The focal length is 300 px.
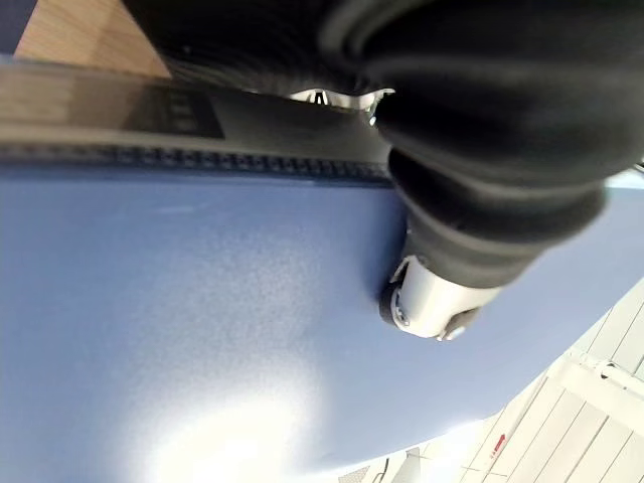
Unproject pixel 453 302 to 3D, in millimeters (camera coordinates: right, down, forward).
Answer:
(34, 14, 84)

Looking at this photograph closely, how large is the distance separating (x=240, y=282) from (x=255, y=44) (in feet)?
0.184

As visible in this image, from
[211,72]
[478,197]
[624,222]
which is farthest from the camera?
[624,222]

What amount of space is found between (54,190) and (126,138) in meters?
0.016

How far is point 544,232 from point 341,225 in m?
0.044

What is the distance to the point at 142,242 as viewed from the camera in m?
0.065

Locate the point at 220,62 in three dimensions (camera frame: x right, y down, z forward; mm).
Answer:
(-28, -48, 78)

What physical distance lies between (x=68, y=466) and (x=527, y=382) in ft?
0.819

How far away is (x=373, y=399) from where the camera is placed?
0.152 m

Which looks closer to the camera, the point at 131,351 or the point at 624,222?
the point at 131,351

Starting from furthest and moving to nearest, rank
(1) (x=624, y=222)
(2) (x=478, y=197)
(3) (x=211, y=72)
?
(1) (x=624, y=222)
(3) (x=211, y=72)
(2) (x=478, y=197)

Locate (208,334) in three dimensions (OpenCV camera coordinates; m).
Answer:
(-0.035, 0.024, 0.087)

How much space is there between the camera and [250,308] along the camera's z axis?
0.086m

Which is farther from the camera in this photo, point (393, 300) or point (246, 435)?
point (246, 435)

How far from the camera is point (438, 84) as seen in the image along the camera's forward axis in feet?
0.169

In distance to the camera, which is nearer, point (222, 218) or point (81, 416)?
point (222, 218)

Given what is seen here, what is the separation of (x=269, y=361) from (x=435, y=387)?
10.6 centimetres

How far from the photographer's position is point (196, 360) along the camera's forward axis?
92 millimetres

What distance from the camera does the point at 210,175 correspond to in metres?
0.062

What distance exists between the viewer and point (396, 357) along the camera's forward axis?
130 millimetres

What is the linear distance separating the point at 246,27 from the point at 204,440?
142 millimetres

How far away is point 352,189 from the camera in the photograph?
0.238 feet

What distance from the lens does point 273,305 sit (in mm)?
88
